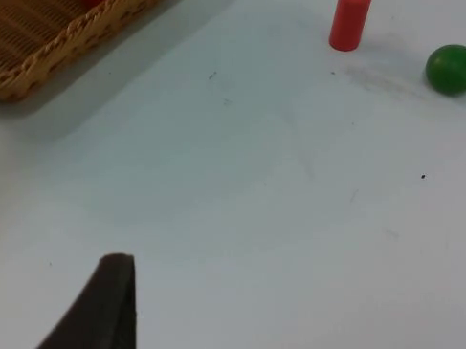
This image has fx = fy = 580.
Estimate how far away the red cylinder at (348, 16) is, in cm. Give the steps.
Actual span ≈ 2.8 cm
Edge pixels: (335, 13), (364, 21)
Span in pixels = √((364 - 335)² + (21 - 13)²) = 30 px
Distance = focal length × actual span / span in pixels = 580 × 2.8 / 30 = 54.1 cm
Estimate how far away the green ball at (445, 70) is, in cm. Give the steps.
Actual span ≈ 4.2 cm
Edge pixels: (445, 46), (445, 94)
Span in pixels = 94 - 46 = 48 px
Distance = focal length × actual span / span in pixels = 580 × 4.2 / 48 = 50.8 cm
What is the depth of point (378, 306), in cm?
40.3
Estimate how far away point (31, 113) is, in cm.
53.8
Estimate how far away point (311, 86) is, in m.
0.545
